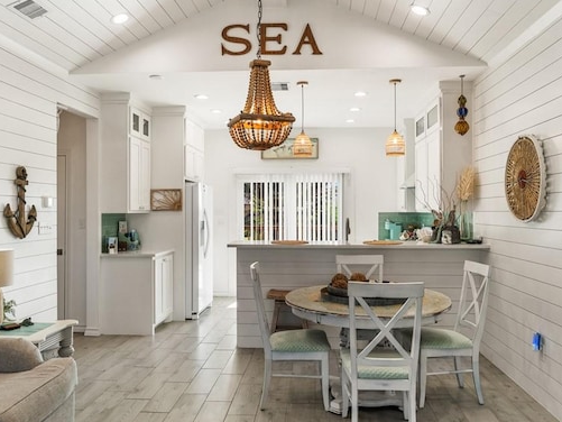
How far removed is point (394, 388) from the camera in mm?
2734

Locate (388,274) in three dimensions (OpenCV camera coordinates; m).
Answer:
(1.09, 0.64, 4.81)

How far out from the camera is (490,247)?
4382 millimetres

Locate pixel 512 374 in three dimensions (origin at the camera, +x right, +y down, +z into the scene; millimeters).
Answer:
(1884, 1332, 3849)

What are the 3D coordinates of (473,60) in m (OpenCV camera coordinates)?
(1.78, -1.39, 4.41)

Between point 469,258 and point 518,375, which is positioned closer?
point 518,375

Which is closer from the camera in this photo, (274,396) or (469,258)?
(274,396)

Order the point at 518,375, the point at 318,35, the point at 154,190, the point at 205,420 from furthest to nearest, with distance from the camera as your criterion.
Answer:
the point at 154,190, the point at 318,35, the point at 518,375, the point at 205,420

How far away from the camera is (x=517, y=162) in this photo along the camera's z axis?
12.0 feet

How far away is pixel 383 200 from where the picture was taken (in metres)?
7.64

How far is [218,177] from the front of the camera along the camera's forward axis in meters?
7.87

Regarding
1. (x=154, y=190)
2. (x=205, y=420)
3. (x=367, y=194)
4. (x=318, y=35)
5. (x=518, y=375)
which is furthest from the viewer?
(x=367, y=194)

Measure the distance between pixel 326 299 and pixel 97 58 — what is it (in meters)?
3.23

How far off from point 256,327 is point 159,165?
8.33 feet

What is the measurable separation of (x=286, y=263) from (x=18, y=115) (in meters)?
2.74

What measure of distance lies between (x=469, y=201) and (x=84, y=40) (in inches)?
157

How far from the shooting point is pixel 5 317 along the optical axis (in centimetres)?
352

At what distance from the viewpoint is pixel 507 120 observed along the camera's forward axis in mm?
3986

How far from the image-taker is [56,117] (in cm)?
459

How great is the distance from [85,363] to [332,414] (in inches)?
94.0

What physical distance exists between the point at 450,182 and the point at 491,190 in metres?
0.63

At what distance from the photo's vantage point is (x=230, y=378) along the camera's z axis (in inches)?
153

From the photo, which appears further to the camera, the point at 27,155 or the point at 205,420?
the point at 27,155
